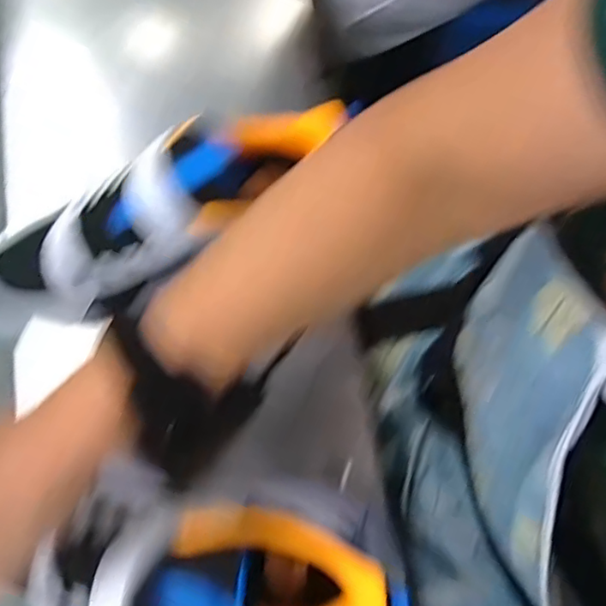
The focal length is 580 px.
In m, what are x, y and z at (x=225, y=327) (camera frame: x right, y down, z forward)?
(-0.033, 0.010, 0.249)

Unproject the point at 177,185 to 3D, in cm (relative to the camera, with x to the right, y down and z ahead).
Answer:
(-7.1, -6.7, 32.6)

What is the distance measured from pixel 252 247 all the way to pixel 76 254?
169 mm

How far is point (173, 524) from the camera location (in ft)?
1.002

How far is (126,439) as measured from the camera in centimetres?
24.5

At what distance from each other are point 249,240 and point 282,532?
6.40 inches

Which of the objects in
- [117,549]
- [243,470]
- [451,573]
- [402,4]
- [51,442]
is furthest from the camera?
[402,4]

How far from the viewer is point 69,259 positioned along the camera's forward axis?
0.365 metres

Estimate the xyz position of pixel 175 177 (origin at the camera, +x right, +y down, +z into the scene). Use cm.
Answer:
(-7.3, -7.2, 32.6)

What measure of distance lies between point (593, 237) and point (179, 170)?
21.2 centimetres

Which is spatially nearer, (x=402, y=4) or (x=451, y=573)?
(x=451, y=573)

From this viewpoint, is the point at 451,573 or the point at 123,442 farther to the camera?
the point at 451,573

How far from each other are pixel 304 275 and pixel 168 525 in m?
0.151

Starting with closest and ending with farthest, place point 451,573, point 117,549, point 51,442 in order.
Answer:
point 51,442
point 117,549
point 451,573

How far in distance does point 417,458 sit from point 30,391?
27.1 centimetres

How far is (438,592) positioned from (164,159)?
33.5 centimetres

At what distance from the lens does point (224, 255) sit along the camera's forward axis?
0.805ft

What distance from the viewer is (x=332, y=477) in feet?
1.345

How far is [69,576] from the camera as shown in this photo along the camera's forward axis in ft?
1.090

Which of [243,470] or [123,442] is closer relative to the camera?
[123,442]

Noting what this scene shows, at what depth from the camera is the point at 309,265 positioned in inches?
9.96

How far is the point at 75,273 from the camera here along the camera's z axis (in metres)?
0.363

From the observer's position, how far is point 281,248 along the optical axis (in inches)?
9.79
